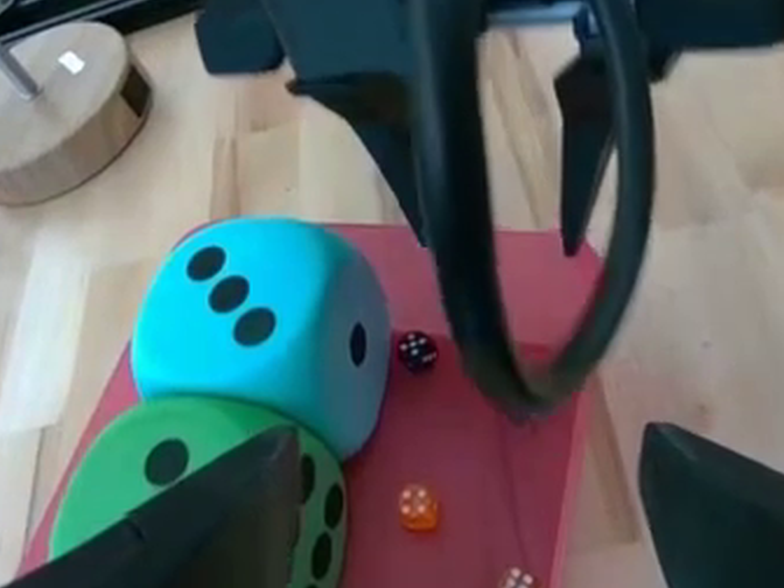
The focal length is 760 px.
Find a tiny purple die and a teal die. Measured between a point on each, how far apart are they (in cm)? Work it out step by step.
Tiny purple die: at (416, 348), depth ≈ 33.5 cm
Teal die: at (262, 327), depth ≈ 27.4 cm
Offset in the image plane ≈ 5.8 cm
Depth offset = 33.5 - 27.4 = 6.1 cm
Total distance = sqrt(offset in the image plane^2 + depth offset^2) = sqrt(5.8^2 + 6.1^2) = 8.4 cm
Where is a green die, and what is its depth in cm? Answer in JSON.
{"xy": [173, 432], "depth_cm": 26.0}
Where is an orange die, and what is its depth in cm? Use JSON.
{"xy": [416, 500], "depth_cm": 30.0}
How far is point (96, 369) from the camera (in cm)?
39.6
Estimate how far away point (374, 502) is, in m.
0.313
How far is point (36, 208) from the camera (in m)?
0.482
